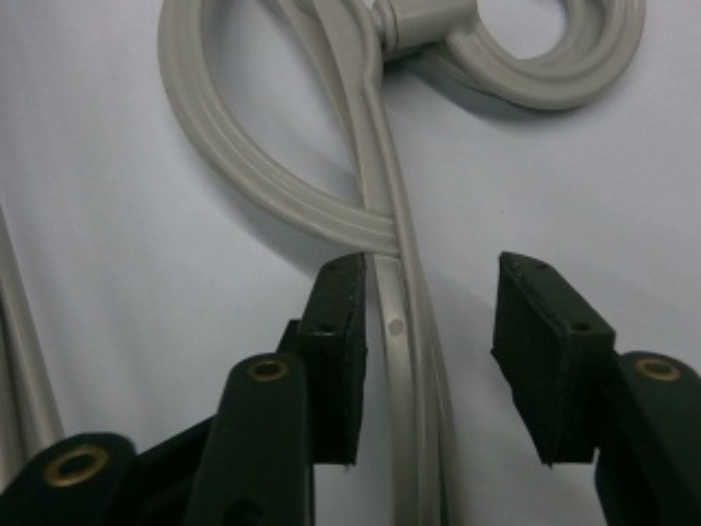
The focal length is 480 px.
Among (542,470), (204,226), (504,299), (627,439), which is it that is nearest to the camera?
(627,439)

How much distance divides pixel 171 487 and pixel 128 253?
0.084m

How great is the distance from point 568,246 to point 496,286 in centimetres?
2.3

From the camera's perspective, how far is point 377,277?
0.092m

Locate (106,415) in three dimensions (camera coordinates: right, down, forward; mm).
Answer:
(-59, 37, 121)

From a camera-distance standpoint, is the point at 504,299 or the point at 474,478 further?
the point at 474,478

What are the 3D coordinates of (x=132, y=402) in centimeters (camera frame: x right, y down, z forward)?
(-5.3, 3.4, 12.1)

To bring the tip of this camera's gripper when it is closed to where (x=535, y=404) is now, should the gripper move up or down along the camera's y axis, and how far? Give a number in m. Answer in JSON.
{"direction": "down", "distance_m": 0.017}

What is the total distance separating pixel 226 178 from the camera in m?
0.100

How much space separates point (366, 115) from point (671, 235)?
0.090 m

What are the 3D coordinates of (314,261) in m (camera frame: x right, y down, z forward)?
(-0.009, 0.000, 0.128)

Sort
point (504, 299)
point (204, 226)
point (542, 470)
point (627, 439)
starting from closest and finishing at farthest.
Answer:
point (627, 439), point (504, 299), point (542, 470), point (204, 226)

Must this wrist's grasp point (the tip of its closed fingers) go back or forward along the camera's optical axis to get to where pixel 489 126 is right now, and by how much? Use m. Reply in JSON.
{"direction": "forward", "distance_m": 0.025}

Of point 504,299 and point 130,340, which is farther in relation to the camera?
point 130,340

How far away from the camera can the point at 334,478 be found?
0.103 meters

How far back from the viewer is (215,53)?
0.149 m

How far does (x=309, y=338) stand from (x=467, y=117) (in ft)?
0.313

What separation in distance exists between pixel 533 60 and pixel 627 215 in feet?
0.176

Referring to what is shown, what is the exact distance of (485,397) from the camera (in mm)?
115

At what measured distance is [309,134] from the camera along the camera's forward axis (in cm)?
13.9

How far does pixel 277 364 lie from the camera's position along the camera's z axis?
0.225 feet

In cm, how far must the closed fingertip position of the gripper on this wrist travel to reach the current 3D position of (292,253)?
3.9

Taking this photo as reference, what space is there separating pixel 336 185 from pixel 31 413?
85 mm

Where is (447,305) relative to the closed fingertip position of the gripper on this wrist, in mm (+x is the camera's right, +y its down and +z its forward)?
(7, 5, 11)

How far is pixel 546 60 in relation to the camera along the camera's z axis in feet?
0.451

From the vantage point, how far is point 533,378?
76 millimetres

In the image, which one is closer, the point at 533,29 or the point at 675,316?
the point at 675,316
